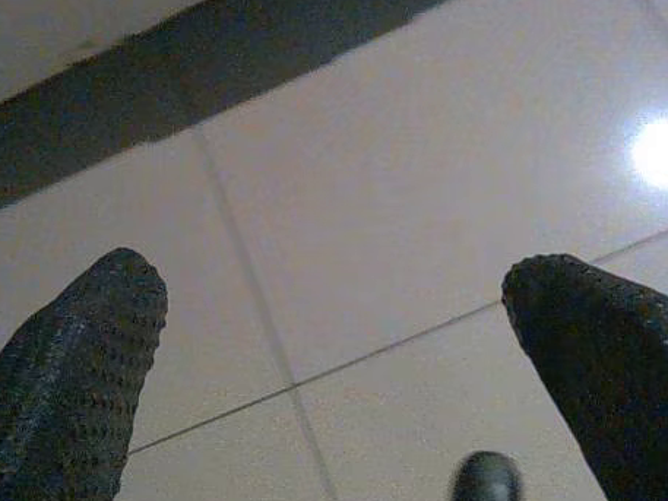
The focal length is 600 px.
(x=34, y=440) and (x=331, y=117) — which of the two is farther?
(x=331, y=117)

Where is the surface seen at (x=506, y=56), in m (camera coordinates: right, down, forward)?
(0.204, -0.232, 0.707)

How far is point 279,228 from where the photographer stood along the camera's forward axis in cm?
70.9

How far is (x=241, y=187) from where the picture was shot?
0.729 metres

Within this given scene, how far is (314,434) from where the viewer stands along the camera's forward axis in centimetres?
64.6

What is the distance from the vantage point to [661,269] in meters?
0.629

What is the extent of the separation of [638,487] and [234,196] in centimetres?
68.1

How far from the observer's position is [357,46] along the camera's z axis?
28.96 inches

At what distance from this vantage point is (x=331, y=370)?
659 mm

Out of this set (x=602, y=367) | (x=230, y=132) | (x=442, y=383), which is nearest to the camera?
(x=602, y=367)

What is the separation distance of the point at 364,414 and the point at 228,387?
0.526 ft

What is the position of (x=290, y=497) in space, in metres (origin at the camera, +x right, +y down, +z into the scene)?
(-0.048, 0.267, 0.636)

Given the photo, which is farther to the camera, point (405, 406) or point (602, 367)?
point (405, 406)

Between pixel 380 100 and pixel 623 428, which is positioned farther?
pixel 380 100

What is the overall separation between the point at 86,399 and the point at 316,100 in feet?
2.273

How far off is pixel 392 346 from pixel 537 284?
22.25 inches

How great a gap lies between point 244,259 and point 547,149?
37.3 centimetres

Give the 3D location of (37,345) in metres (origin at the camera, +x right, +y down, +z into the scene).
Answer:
(-0.035, 0.011, 0.068)

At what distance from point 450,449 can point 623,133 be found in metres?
0.396

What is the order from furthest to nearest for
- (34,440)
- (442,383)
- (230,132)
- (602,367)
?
(230,132) → (442,383) → (602,367) → (34,440)

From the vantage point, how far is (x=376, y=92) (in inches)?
28.36

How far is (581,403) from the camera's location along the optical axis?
0.283 feet

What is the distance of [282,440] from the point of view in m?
0.652
